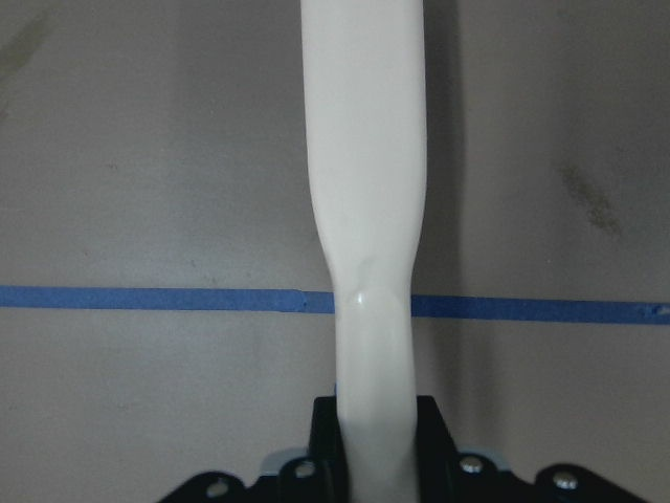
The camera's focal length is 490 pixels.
Depth to pixel <620, 409>, please. I'd say 21.9 cm.
Depth to pixel <208, 132>, please. I'd say 21.3 cm.
Depth to pixel <201, 202>, please. I'd say 21.6 cm.
Depth to pixel <648, 232>, please. I'd say 21.2 cm.
